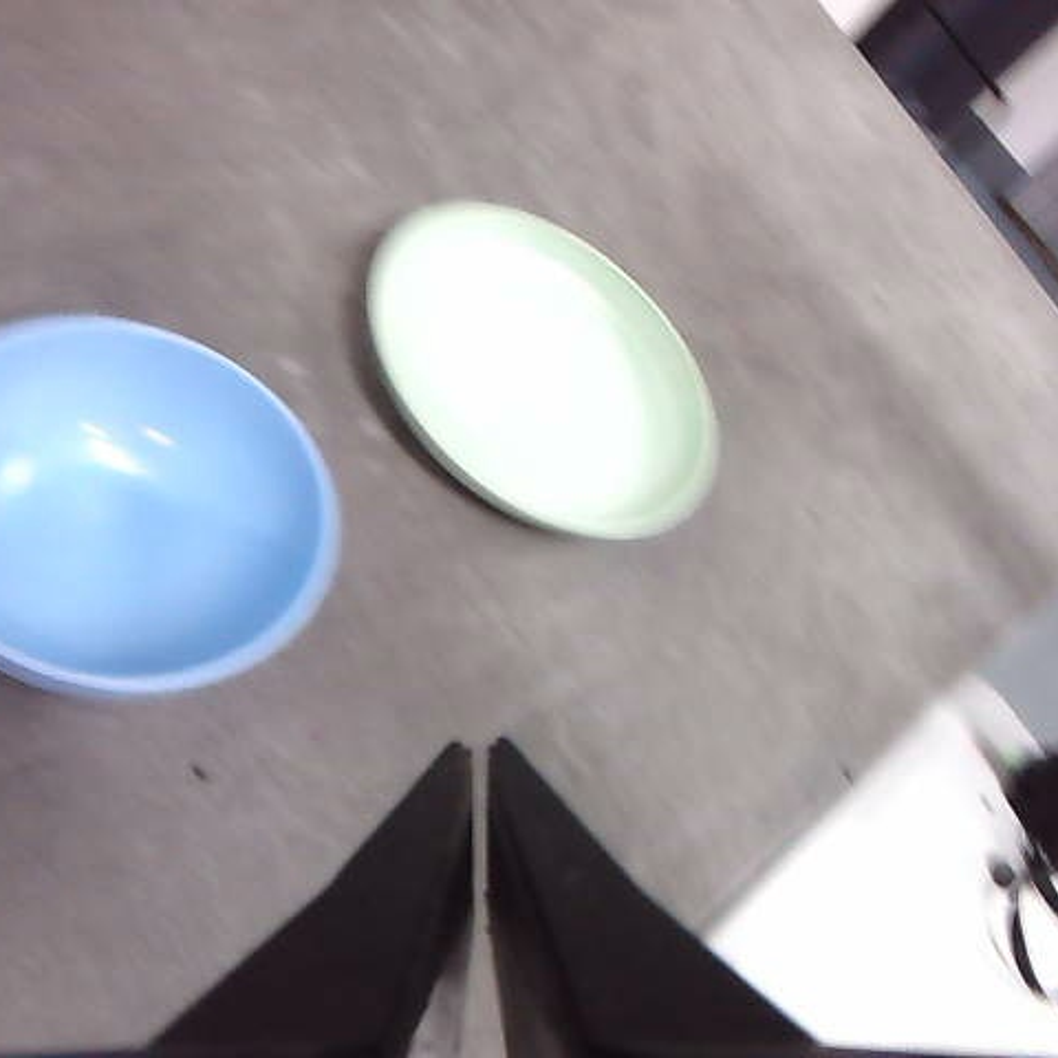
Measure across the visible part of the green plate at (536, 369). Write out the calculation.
Real span: about 20.1 cm
Edges: (394, 229), (682, 517)
Apparent span = sqrt((682 - 394)^2 + (517 - 229)^2) = 407 px
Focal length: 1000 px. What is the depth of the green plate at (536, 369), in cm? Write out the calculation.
Depth = focal length * real span / apparent span = 1000 * 20.1 / 407 = 49.4 cm
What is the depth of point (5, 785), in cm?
31.3
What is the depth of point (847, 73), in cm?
95.0
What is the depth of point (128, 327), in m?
0.351
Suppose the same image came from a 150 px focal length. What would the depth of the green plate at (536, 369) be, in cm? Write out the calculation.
Depth = focal length * real span / apparent span = 150 * 20.1 / 407 = 7.4 cm
